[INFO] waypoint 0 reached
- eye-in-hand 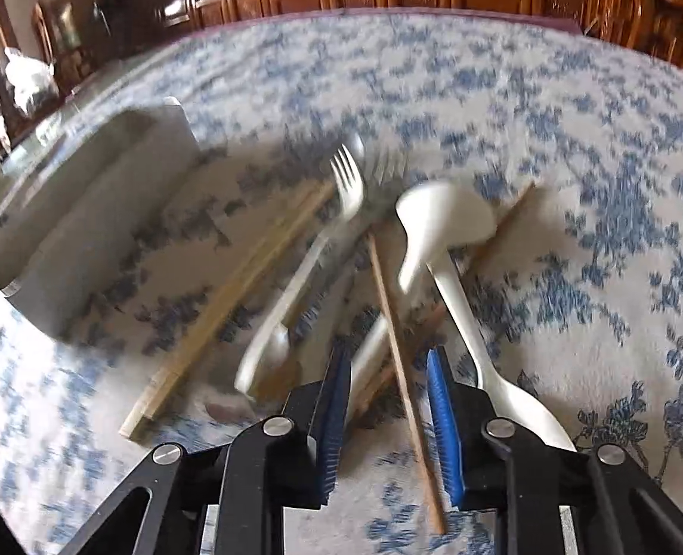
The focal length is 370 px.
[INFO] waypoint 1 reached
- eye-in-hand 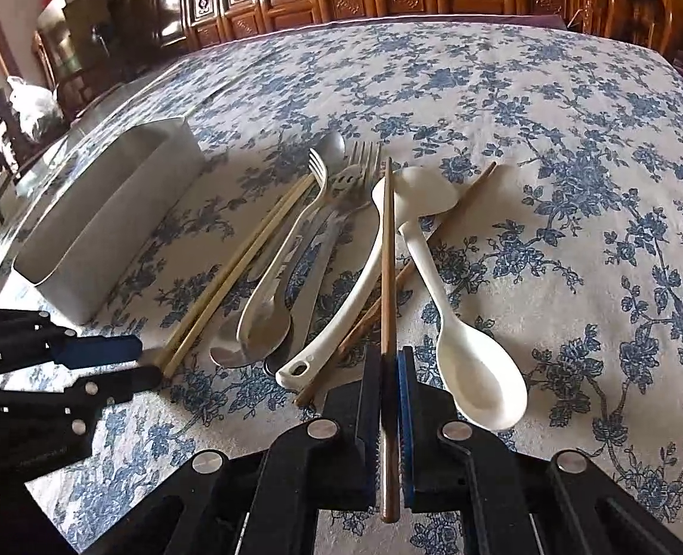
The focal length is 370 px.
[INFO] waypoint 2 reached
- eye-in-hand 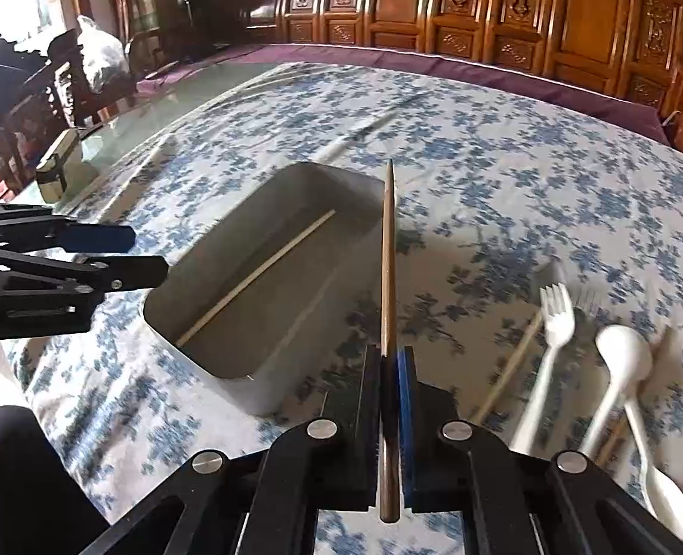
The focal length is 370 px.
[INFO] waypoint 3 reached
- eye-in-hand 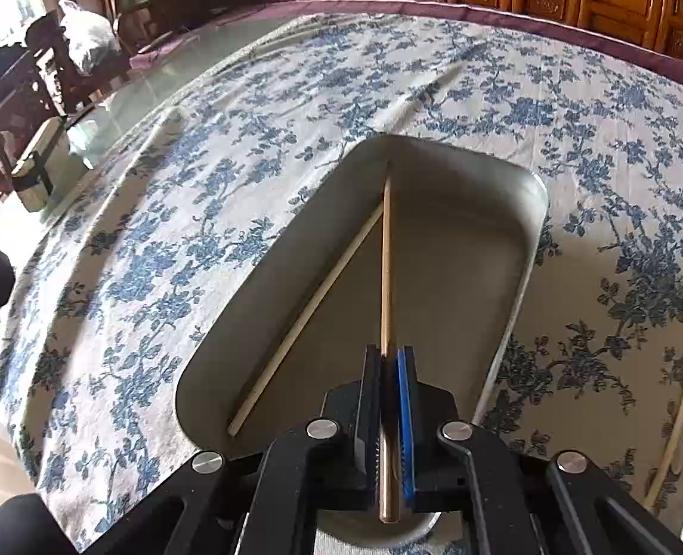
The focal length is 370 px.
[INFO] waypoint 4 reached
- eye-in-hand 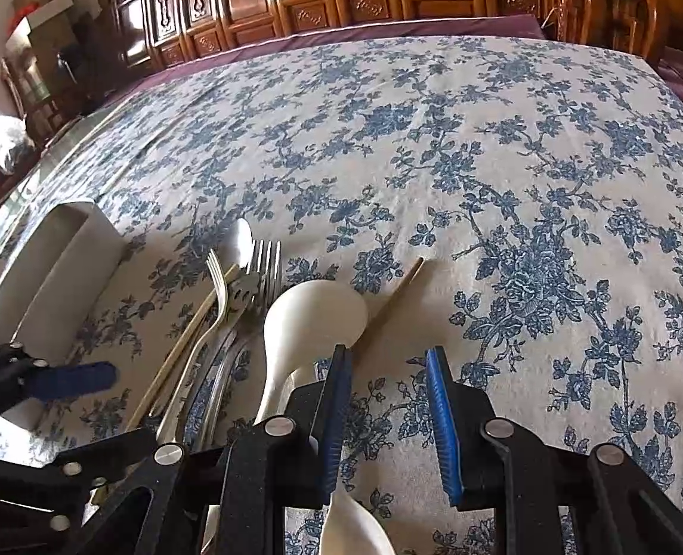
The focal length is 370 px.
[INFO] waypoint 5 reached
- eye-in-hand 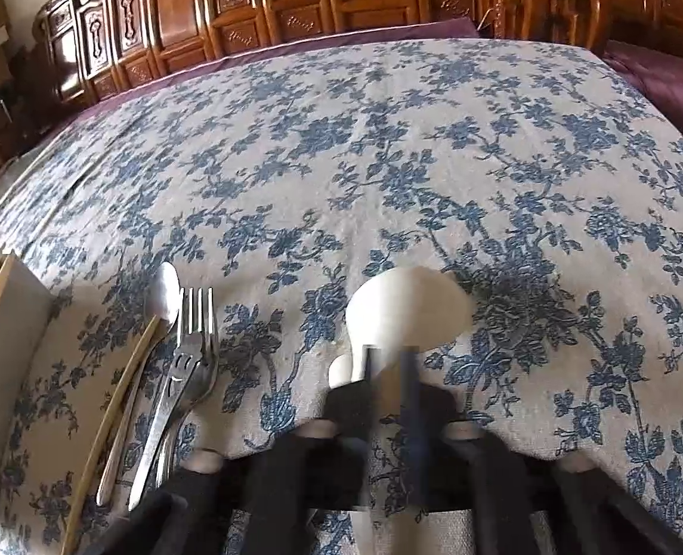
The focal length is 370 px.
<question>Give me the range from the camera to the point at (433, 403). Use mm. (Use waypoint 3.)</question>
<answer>About 92 mm.</answer>
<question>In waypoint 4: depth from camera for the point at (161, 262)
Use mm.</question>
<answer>About 275 mm.</answer>
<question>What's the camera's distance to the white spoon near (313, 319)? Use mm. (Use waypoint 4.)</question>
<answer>I'd estimate 180 mm.</answer>
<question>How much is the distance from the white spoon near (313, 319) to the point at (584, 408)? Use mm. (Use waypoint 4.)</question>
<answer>I'd say 139 mm.</answer>
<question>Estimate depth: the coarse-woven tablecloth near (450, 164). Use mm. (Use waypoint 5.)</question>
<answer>I'd say 238 mm.</answer>
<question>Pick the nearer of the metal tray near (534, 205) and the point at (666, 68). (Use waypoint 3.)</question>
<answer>The metal tray near (534, 205), I think.</answer>
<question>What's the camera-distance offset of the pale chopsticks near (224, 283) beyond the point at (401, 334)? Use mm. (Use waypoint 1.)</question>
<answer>Estimated 45 mm.</answer>
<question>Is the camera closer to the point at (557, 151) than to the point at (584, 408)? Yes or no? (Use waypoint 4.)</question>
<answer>No.</answer>
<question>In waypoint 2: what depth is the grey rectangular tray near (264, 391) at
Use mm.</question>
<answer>Looks like 211 mm.</answer>
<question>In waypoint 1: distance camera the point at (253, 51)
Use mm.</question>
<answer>Its depth is about 621 mm.</answer>
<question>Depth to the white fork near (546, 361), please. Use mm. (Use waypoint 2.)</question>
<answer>Roughly 228 mm.</answer>
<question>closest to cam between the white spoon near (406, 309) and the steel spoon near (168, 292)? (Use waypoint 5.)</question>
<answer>The white spoon is closer.</answer>
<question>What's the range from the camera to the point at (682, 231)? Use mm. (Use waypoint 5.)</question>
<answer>Roughly 161 mm from the viewpoint.</answer>
